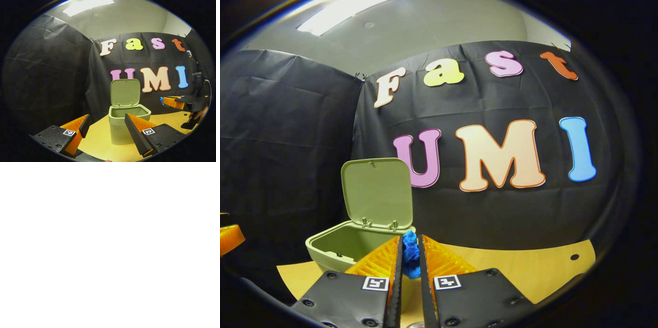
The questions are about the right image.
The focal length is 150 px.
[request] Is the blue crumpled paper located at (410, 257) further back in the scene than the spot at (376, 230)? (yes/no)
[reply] no
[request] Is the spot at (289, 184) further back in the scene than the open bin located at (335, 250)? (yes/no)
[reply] yes
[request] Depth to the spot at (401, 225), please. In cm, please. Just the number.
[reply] 35.0
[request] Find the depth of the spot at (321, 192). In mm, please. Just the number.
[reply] 660
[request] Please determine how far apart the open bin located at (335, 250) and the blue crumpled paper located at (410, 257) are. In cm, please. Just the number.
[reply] 32.5
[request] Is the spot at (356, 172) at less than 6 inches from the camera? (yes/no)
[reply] no
